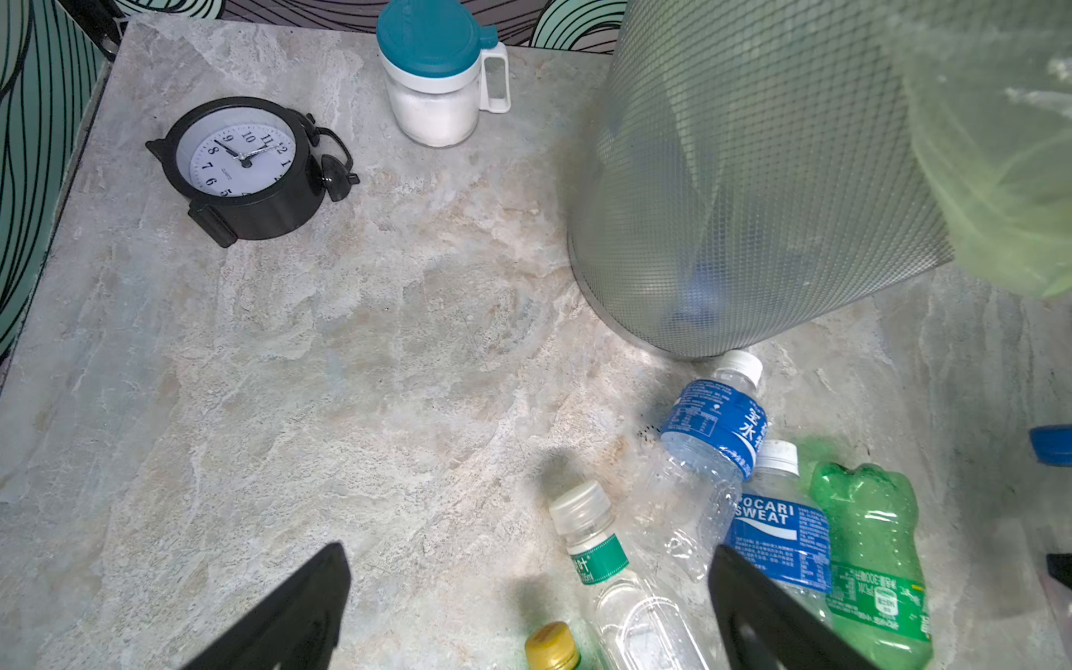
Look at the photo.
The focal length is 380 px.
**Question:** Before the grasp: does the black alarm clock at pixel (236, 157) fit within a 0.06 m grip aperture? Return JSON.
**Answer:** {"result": false}

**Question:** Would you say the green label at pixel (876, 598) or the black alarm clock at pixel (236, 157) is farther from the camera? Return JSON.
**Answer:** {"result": "black alarm clock"}

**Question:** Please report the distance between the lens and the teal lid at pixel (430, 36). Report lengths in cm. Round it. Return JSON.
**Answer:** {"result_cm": 31}

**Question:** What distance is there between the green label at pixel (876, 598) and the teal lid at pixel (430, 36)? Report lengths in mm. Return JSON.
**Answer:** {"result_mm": 496}

